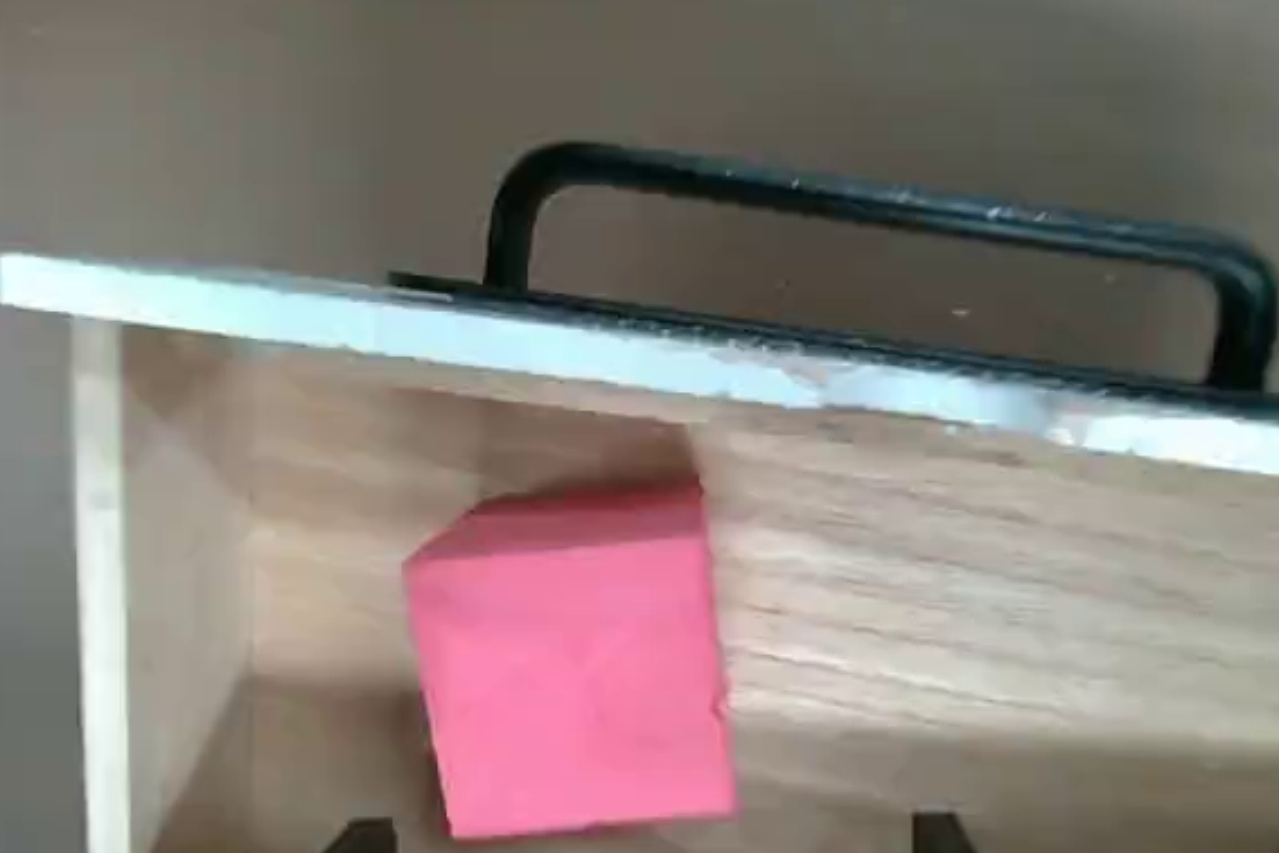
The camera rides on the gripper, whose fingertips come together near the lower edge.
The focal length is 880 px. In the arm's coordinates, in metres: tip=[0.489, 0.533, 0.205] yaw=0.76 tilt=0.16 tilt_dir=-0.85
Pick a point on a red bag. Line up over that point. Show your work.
Red bag: at (580, 660)
Spot straight below the gripper: (667, 776)
Offset right in the picture ≈ -0.016 m
Offset up in the picture ≈ 0.024 m
Picture right, in the arm's axes = (cos(yaw), sin(yaw)) = (cos(0.76), sin(0.76)) = (0.725, 0.689)
Picture up, in the arm's axes = (-sin(yaw), cos(yaw)) = (-0.689, 0.725)
Move = offset right × picture right + offset up × picture up = -0.016 × (0.725, 0.689) + 0.024 × (-0.689, 0.725) = (-0.028, 0.006) m
Goal = tip + move = (0.489, 0.533) + (-0.028, 0.006) = (0.461, 0.539) m
Distance to move = √((-0.028)² + 0.006²) = 0.029 m
Lined up before the move (within 0.02 m)? 0.029 ≥ 0.02, so no
